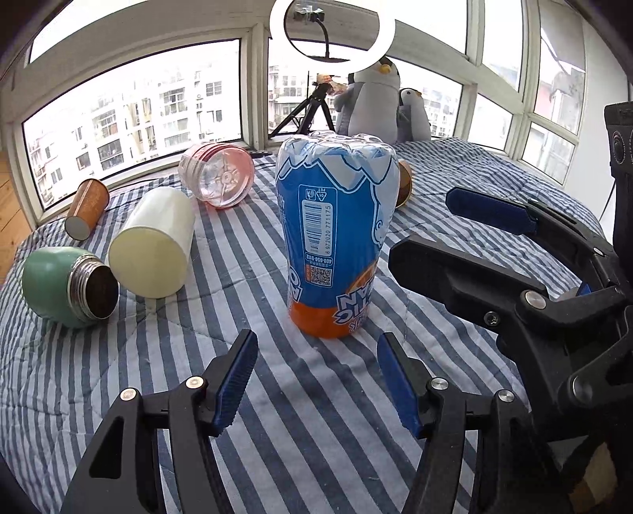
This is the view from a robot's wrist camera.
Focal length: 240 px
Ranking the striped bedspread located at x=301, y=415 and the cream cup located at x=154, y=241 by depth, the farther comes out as the cream cup.
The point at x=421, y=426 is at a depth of 59 millimeters.
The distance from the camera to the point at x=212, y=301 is 193 millimeters.
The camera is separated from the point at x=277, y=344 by 167 millimeters.
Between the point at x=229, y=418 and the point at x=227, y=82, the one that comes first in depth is the point at x=229, y=418.
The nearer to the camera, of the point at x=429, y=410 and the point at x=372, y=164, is the point at x=429, y=410.
